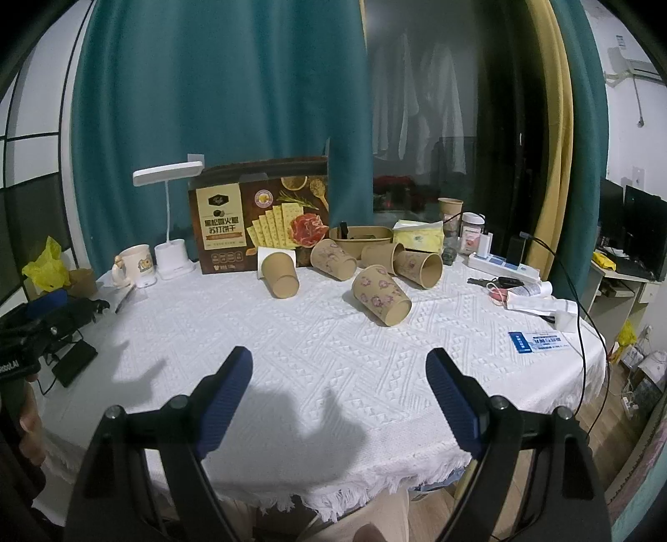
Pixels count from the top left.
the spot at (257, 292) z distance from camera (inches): 20
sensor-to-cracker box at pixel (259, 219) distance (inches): 22
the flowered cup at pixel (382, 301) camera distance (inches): 15
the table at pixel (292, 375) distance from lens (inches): 12
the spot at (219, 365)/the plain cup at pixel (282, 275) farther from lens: plain cup at pixel (282, 275)
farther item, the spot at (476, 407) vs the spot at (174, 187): spot at (174, 187)
